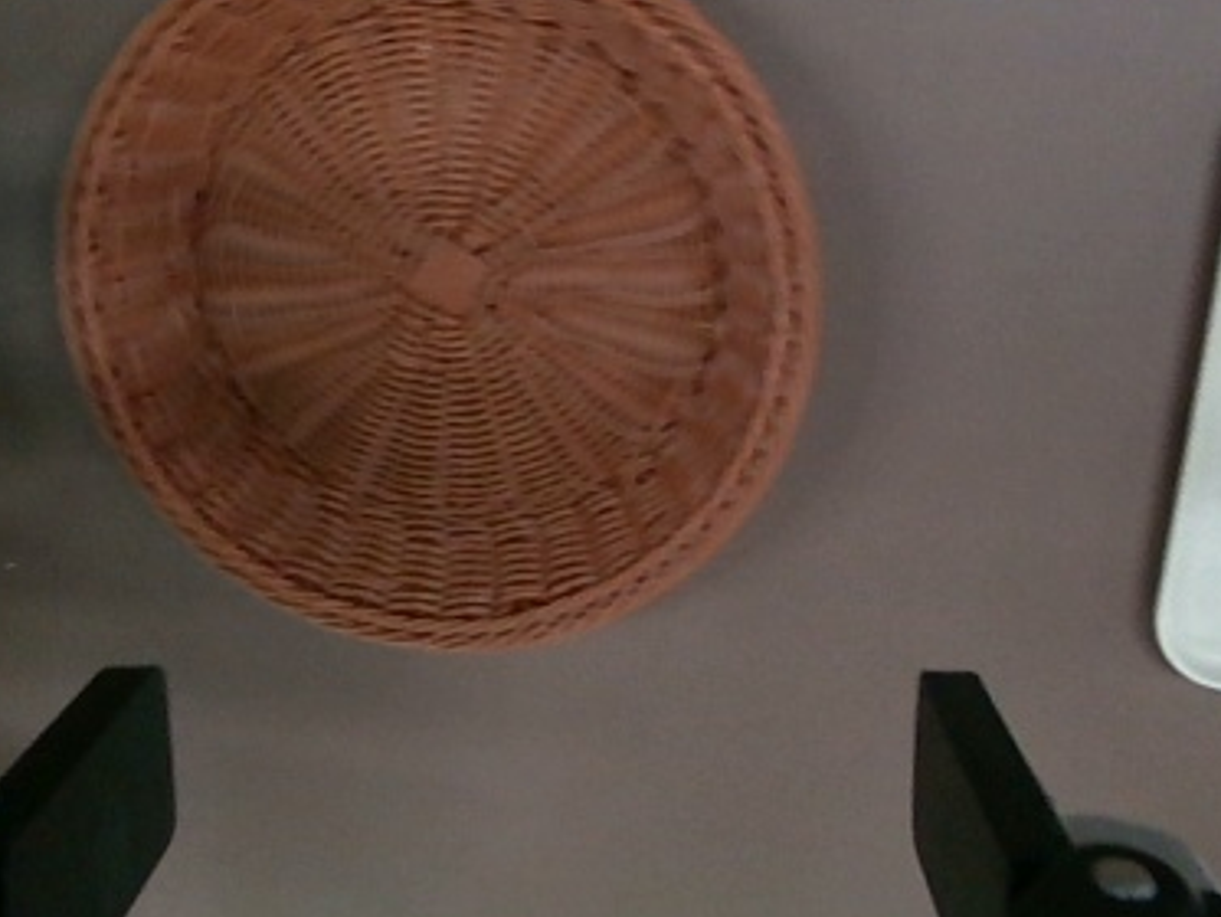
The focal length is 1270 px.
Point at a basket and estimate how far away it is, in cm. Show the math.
Position in the image: (437, 266)
Edge pixels: (60, 275), (816, 275)
Span in the image = 816 - 60 = 756 px
True span ≈ 29.1 cm
Distance from the camera = focal length · true span / span in the image = 1270 · 29.1 / 756 = 48.9 cm
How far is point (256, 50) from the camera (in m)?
0.495
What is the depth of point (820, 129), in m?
0.511
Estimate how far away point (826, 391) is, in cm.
53.7
